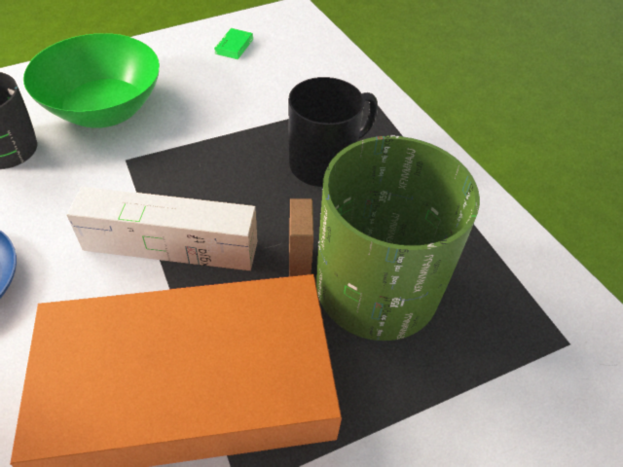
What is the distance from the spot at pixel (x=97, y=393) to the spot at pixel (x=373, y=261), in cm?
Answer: 24
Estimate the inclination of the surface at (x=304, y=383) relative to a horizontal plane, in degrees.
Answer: 0
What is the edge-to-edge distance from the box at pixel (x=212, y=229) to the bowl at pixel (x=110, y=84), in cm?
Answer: 13
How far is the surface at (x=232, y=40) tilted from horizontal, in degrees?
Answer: 0
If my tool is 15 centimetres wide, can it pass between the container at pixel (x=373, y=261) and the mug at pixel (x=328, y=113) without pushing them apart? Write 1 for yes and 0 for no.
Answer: 0
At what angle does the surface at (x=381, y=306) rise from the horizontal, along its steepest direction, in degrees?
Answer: 89
